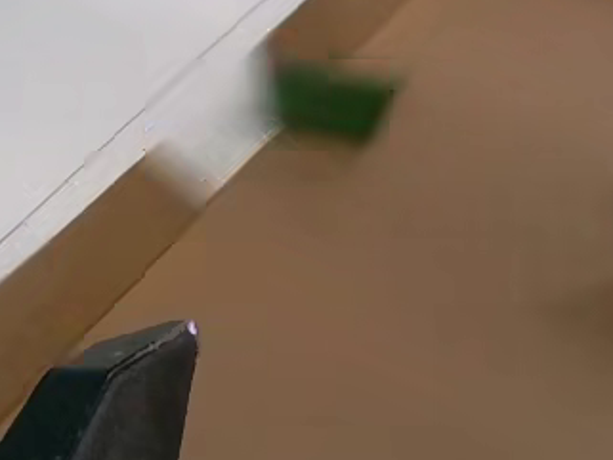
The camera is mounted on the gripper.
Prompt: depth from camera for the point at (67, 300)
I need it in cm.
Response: About 28 cm.

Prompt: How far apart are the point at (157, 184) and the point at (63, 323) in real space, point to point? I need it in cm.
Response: About 7 cm.

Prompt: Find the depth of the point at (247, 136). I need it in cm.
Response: About 34 cm.

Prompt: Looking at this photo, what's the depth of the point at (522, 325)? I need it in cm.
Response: About 26 cm.

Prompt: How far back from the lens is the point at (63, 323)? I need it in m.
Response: About 0.28 m.

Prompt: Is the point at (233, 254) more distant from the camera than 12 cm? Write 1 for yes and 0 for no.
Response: 1

